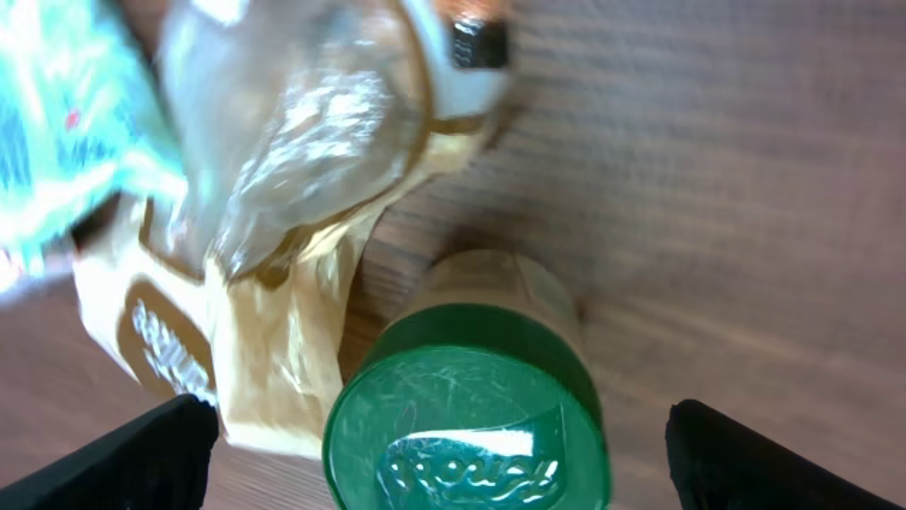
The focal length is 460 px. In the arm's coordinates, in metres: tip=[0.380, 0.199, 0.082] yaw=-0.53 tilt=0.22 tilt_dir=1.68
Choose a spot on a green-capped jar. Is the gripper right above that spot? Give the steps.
Green-capped jar: at (467, 429)
Spot straight below the gripper: (448, 418)
Error right in the picture ≈ 0.003 m
Error up in the picture ≈ -0.002 m
Picture right, in the arm's axes = (cos(yaw), sin(yaw)) = (cos(-0.53), sin(-0.53)) = (0.863, -0.506)
Picture up, in the arm's axes = (-sin(yaw), cos(yaw)) = (0.506, 0.863)
Move = error right × picture right + error up × picture up = 0.003 × (0.863, -0.506) + (-0.002) × (0.506, 0.863) = (0.002, -0.003) m
New position = tip + move = (0.380, 0.199) + (0.002, -0.003) = (0.382, 0.196) m
Distance to move = √(0.002² + (-0.003)²) = 0.004 m
Lined up (within 0.02 m)? 0.004 < 0.02, so yes
